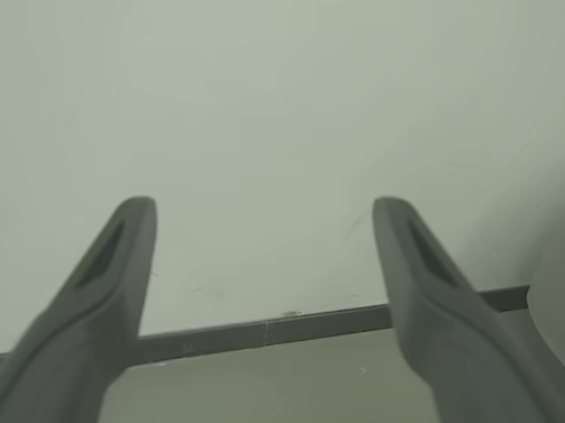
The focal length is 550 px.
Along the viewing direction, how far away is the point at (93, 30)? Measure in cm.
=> 44.6 centimeters
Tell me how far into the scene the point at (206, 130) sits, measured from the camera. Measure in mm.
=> 531 millimeters
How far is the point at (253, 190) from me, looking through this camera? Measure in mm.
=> 590 millimeters
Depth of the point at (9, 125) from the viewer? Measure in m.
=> 0.482 meters
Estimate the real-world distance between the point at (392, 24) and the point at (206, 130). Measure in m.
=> 0.205 meters
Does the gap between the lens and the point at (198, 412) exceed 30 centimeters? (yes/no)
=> yes
